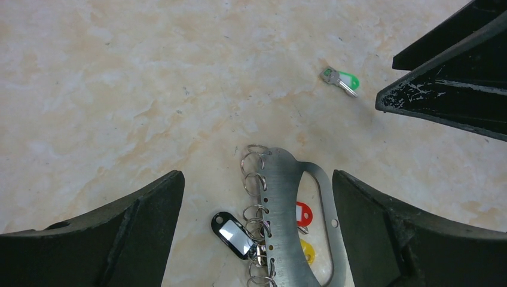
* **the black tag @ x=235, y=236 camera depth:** 22.5 centimeters
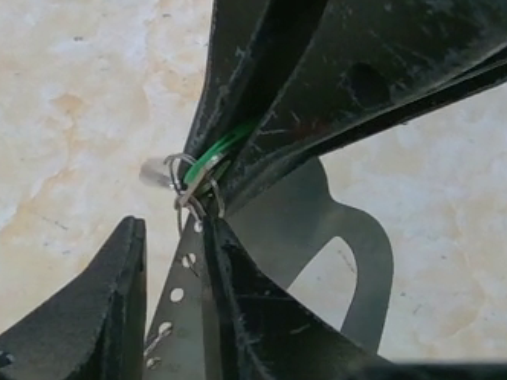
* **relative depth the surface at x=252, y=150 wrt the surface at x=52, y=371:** 6.7 centimeters
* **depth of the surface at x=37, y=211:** 31.6 centimeters
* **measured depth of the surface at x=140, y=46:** 38.7 centimeters
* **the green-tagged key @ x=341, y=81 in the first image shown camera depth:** 32.0 centimeters
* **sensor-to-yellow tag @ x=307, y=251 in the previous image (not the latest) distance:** 23.3 centimeters
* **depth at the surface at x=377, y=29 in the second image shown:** 8.7 centimeters
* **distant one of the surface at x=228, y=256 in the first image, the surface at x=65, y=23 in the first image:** the surface at x=65, y=23 in the first image
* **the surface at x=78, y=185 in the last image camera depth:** 32.5 centimeters
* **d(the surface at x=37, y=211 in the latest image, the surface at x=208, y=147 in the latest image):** 19.7 centimeters
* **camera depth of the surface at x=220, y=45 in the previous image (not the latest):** 30.4 centimeters
